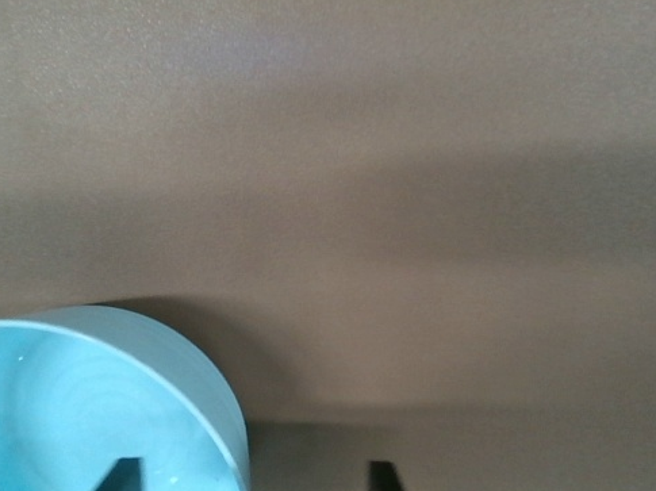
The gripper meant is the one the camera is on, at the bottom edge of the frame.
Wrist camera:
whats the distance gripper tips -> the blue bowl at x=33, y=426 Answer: 9.2 cm
